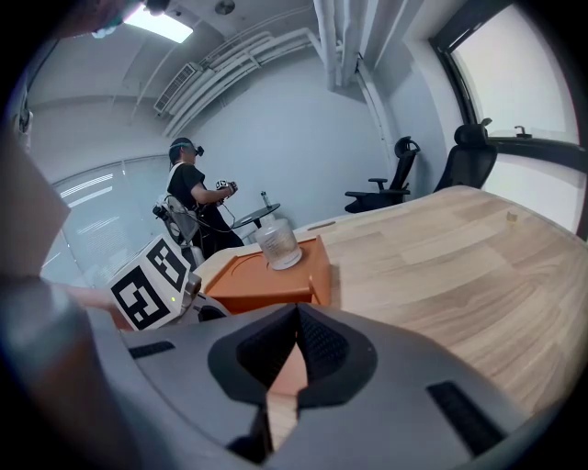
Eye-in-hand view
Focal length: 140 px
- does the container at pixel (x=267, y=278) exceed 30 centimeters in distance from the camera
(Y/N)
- N
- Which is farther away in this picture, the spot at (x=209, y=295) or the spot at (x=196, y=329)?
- the spot at (x=209, y=295)
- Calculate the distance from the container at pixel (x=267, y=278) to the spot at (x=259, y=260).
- 8.5 centimeters
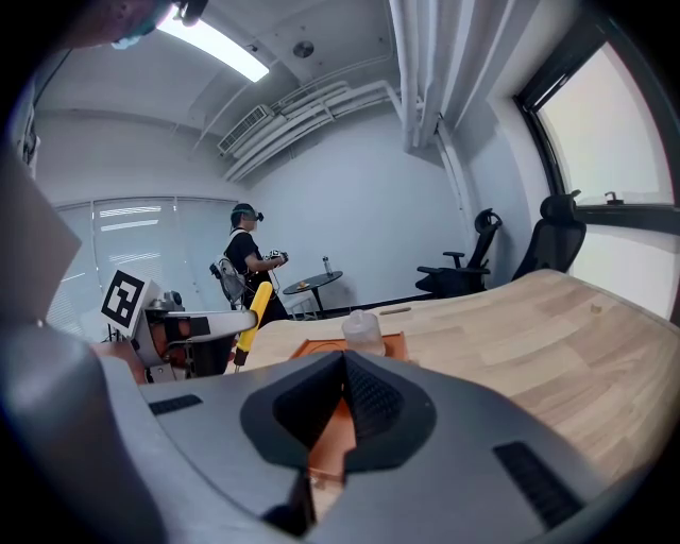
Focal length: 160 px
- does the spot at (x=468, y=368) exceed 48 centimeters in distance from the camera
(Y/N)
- N
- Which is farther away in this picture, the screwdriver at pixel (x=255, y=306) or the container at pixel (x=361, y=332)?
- the container
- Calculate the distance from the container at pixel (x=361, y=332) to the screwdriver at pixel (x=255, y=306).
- 16.8 centimeters
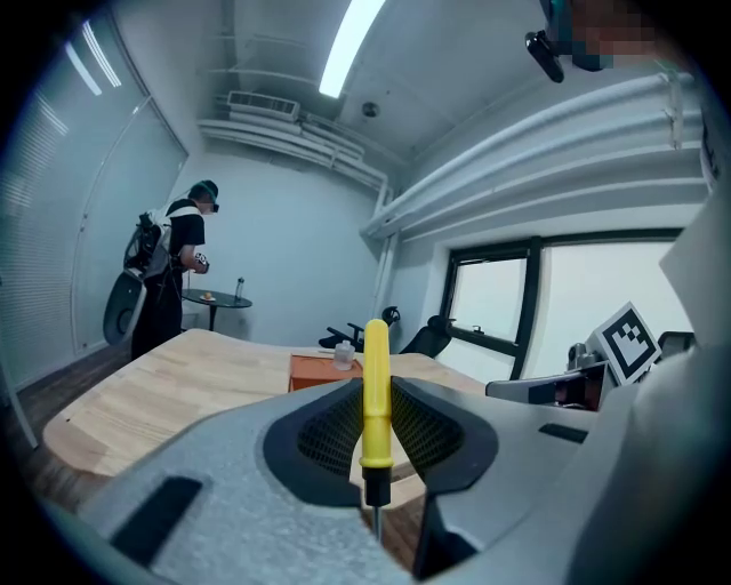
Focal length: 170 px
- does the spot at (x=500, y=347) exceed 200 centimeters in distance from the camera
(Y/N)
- N
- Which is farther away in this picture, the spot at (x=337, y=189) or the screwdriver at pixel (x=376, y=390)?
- the spot at (x=337, y=189)
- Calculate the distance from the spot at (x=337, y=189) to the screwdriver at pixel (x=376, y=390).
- 277.5 centimeters
